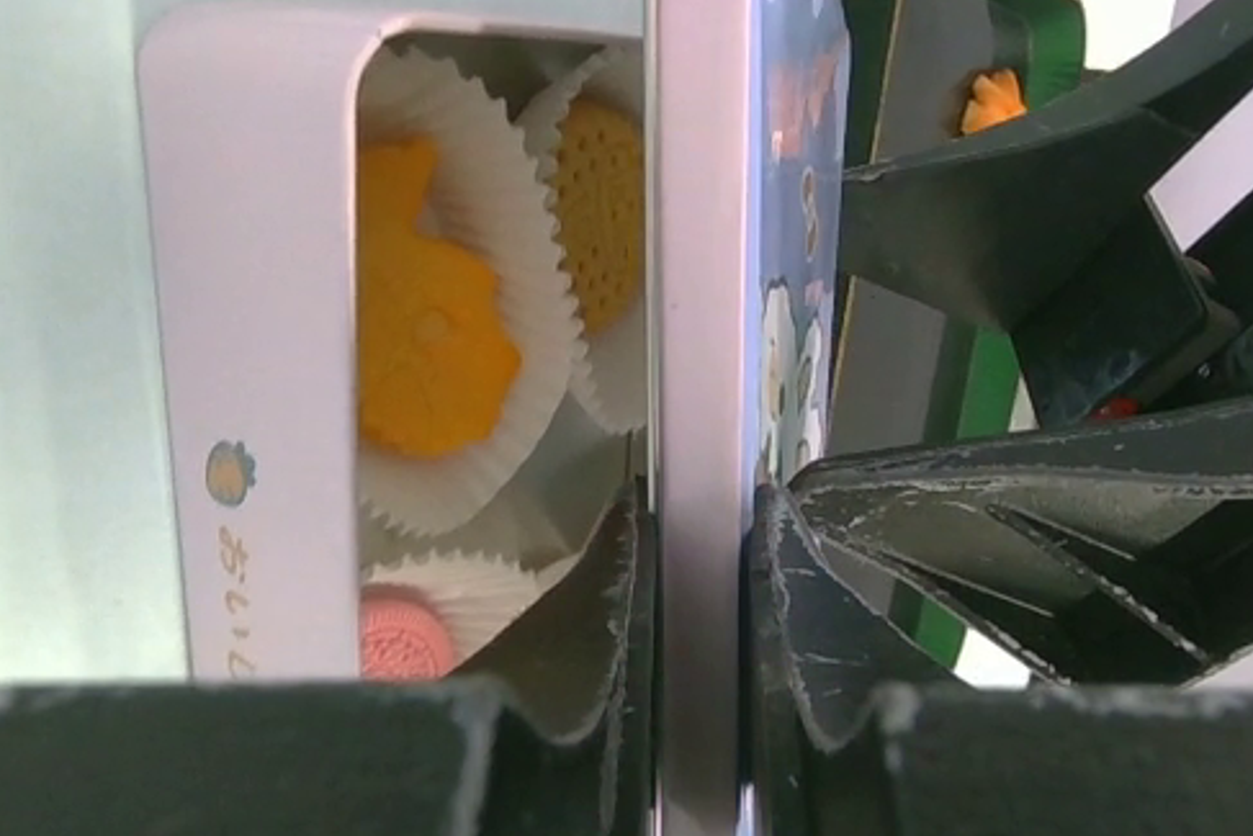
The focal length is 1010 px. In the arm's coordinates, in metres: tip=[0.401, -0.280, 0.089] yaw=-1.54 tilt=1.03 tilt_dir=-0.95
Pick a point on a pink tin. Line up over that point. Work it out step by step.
Pink tin: pixel (250, 356)
Spot straight below the gripper: (444, 415)
Gap right in the picture ≈ -0.035 m
Gap up in the picture ≈ 0.023 m
Picture right, in the arm's axes = (cos(yaw), sin(yaw)) = (cos(-1.54), sin(-1.54)) = (0.031, -1.000)
Picture up, in the arm's axes = (-sin(yaw), cos(yaw)) = (1.000, 0.031)
Move = gap right × picture right + gap up × picture up = -0.035 × (0.031, -1.000) + 0.023 × (1.000, 0.031) = (0.022, 0.036) m
New position = tip + move = (0.401, -0.280) + (0.022, 0.036) = (0.423, -0.244) m
Length of the move = √(0.022² + 0.036²) = 0.042 m
Already lined up (within 0.02 m)? 0.042 ≥ 0.02, so no
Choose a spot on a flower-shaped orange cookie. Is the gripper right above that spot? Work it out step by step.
Flower-shaped orange cookie: pixel (430, 340)
Spot straight below the gripper: (444, 415)
Gap right in the picture ≈ -0.002 m
Gap up in the picture ≈ 0.015 m
Picture right, in the arm's axes = (cos(yaw), sin(yaw)) = (cos(-1.54), sin(-1.54)) = (0.031, -1.000)
Picture up, in the arm's axes = (-sin(yaw), cos(yaw)) = (1.000, 0.031)
Move = gap right × picture right + gap up × picture up = -0.002 × (0.031, -1.000) + 0.015 × (1.000, 0.031) = (0.015, 0.002) m
New position = tip + move = (0.401, -0.280) + (0.015, 0.002) = (0.416, -0.278) m
Length of the move = √(0.015² + 0.002²) = 0.015 m
Lined up (within 0.02 m)? 0.015 < 0.02, so yes
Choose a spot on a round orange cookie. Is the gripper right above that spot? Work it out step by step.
Round orange cookie: pixel (600, 212)
Spot straight below the gripper: (444, 415)
Gap right in the picture ≈ 0.050 m
Gap up in the picture ≈ 0.028 m
Picture right, in the arm's axes = (cos(yaw), sin(yaw)) = (cos(-1.54), sin(-1.54)) = (0.031, -1.000)
Picture up, in the arm's axes = (-sin(yaw), cos(yaw)) = (1.000, 0.031)
Move = gap right × picture right + gap up × picture up = 0.050 × (0.031, -1.000) + 0.028 × (1.000, 0.031) = (0.030, -0.049) m
New position = tip + move = (0.401, -0.280) + (0.030, -0.049) = (0.431, -0.329) m
Length of the move = √(0.030² + (-0.049)²) = 0.057 m
Lined up (within 0.02 m)? 0.057 ≥ 0.02, so no
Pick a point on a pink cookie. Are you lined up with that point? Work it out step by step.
Pink cookie: pixel (402, 641)
Spot straight below the gripper: (444, 415)
Gap right in the picture ≈ -0.008 m
Gap up in the picture ≈ -0.050 m
Picture right, in the arm's axes = (cos(yaw), sin(yaw)) = (cos(-1.54), sin(-1.54)) = (0.031, -1.000)
Picture up, in the arm's axes = (-sin(yaw), cos(yaw)) = (1.000, 0.031)
Move = gap right × picture right + gap up × picture up = -0.008 × (0.031, -1.000) + (-0.050) × (1.000, 0.031) = (-0.050, 0.006) m
New position = tip + move = (0.401, -0.280) + (-0.050, 0.006) = (0.351, -0.274) m
Length of the move = √((-0.050)² + 0.006²) = 0.050 m
Lined up (within 0.02 m)? 0.050 ≥ 0.02, so no
